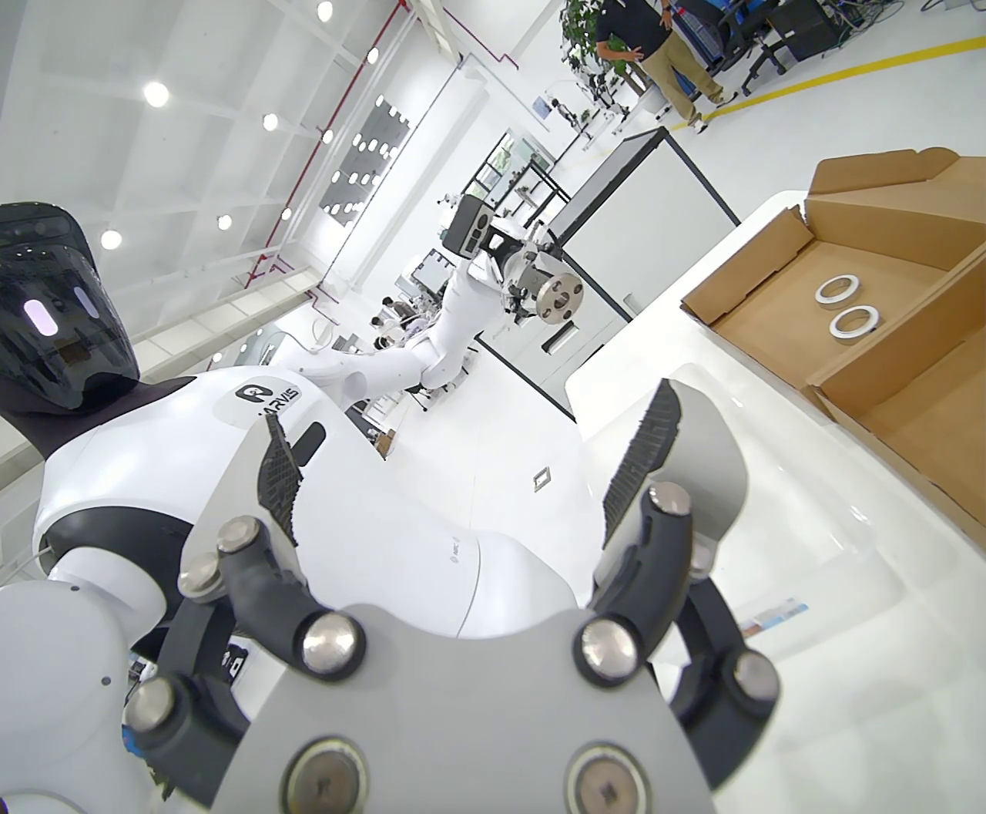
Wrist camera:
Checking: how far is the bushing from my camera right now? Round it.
The bushing has a depth from the camera of 39 cm.

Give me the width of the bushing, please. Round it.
The width of the bushing is 6 cm.

